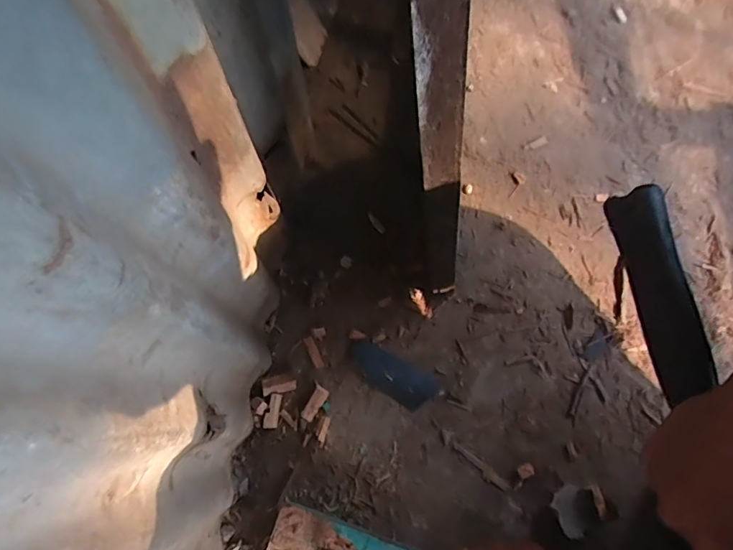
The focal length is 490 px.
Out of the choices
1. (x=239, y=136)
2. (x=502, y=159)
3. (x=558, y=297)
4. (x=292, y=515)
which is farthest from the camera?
(x=502, y=159)

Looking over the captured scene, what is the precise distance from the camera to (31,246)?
17.3 cm

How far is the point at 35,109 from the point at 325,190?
0.528 metres

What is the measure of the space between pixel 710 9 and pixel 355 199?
2.111 ft

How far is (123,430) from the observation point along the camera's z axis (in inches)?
9.90

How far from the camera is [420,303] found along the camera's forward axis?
634 mm

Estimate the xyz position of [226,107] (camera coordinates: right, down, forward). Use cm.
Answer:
(-10.1, -11.9, 35.5)

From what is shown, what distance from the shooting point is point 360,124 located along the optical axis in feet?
2.380

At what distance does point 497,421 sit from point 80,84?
21.17 inches

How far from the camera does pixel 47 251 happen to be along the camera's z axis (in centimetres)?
18.0

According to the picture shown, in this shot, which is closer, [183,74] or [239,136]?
[183,74]

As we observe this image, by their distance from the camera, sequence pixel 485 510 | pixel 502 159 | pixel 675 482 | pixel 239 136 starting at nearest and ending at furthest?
pixel 675 482 → pixel 239 136 → pixel 485 510 → pixel 502 159

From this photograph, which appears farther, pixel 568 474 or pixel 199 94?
pixel 568 474

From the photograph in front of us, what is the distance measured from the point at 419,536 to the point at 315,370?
22.3 centimetres

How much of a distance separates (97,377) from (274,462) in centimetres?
37.6

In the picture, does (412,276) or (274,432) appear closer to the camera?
(274,432)

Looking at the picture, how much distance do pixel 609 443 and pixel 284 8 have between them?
1.919ft

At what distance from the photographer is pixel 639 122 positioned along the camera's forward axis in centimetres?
75.1

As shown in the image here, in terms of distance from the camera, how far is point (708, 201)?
2.338 ft

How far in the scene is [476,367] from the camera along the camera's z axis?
61.5 centimetres

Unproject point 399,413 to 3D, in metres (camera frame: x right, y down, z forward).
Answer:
(0.039, 0.168, 0.589)

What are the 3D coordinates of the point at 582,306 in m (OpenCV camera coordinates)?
(0.272, 0.041, 0.643)

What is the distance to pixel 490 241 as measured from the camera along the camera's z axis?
677 millimetres
